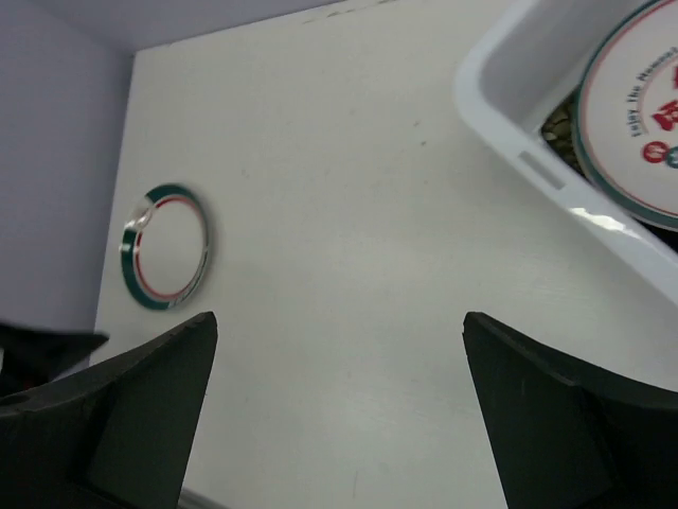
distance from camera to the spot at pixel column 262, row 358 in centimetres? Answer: 55.0
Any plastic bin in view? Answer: yes
